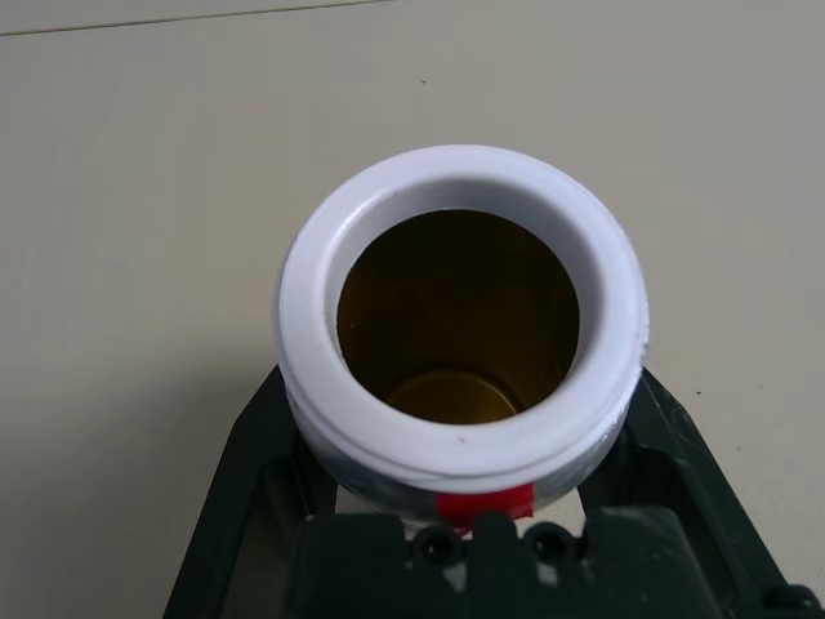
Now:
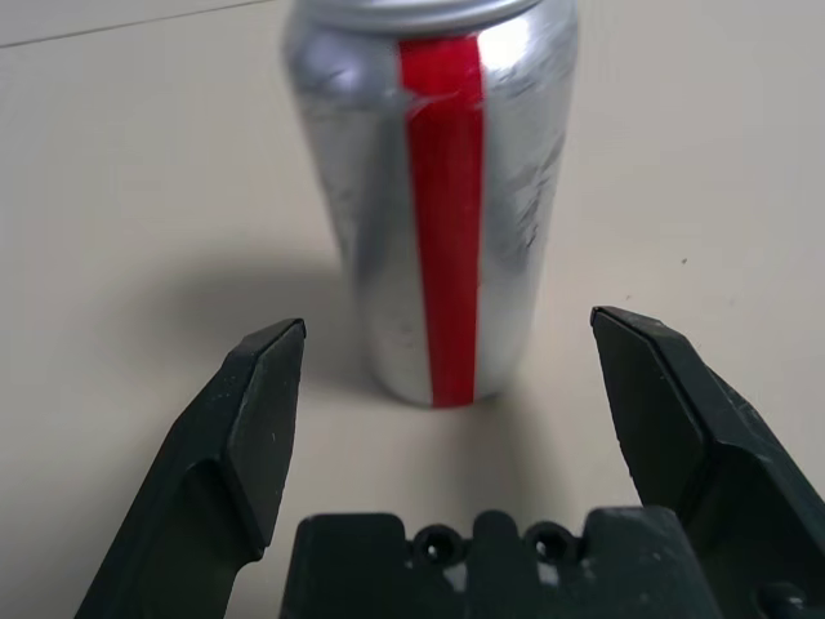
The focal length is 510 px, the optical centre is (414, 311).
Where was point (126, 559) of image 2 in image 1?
on the gripper
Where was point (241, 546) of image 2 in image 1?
on the gripper
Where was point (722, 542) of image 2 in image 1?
on the gripper
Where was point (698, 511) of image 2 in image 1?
on the gripper
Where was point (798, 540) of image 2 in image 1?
on the gripper
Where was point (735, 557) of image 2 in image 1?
on the gripper
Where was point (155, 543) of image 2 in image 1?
on the gripper
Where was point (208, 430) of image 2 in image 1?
on the gripper
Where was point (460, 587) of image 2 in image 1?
on the gripper
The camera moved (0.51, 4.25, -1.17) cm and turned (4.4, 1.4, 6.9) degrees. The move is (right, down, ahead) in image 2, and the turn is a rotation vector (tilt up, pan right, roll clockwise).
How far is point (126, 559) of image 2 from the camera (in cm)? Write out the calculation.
Same point in image 1: it moves with the camera, so can't triangulate
Depth by eye ≈ 6.3 cm
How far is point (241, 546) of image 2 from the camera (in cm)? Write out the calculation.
Same point in image 1: it moves with the camera, so can't triangulate
Depth by eye ≈ 8.7 cm
